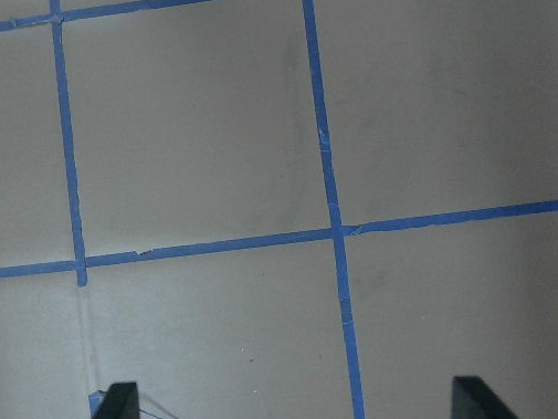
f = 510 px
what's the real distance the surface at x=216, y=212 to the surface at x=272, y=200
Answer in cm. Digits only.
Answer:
5.4
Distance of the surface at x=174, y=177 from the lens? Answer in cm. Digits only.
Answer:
48.4
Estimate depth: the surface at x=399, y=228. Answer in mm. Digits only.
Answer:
482
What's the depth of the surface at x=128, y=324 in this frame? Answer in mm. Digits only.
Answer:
482
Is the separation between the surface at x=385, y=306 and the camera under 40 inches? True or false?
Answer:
True
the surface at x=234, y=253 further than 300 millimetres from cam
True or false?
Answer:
True
